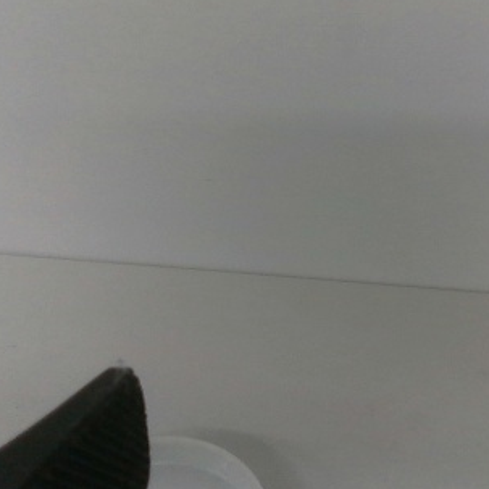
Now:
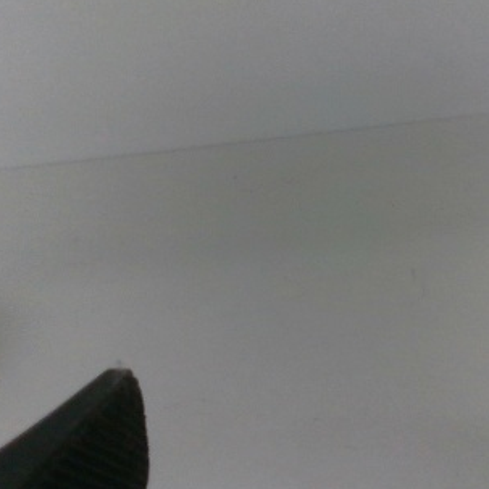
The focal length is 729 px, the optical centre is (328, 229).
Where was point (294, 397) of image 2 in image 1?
out of view
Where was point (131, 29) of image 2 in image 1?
[441, 198]
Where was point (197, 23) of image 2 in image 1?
out of view
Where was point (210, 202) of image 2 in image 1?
out of view
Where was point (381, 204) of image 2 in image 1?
out of view
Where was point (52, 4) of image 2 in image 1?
[371, 168]
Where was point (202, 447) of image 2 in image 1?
out of view
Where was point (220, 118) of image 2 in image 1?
out of view
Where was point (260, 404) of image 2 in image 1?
out of view
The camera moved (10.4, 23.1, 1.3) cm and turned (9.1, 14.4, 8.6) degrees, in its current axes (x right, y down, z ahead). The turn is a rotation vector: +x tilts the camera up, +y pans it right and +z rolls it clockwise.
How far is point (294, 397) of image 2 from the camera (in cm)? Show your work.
Same point in image 1: out of view, so can't triangulate
Depth: about 36.9 cm
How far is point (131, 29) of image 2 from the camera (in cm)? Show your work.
Same point in image 1: (441, 198)
Lens distortion: small
With the camera's turn undone = (441, 198) rotated by (-9.1, -14.4, -8.6) degrees = (260, 311)
Shift in y = 311 - 29 = 282 px
Pixels from centre = 311 - 229 = 82 px
Depth = (focal length * move down - pixels from centre * move ahead) / shift = (729 * 23.1 - 82 * 1.3) / 282 = (16839.9 - 106.6) / 282 = 16733.3 / 282 = 59.3 cm
